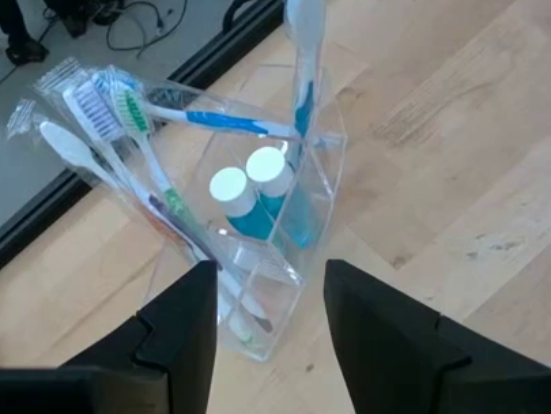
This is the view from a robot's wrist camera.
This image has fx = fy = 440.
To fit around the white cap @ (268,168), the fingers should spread 27 mm.
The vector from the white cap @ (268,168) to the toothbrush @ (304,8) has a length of 85 mm.
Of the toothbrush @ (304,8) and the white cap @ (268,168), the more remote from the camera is the white cap.
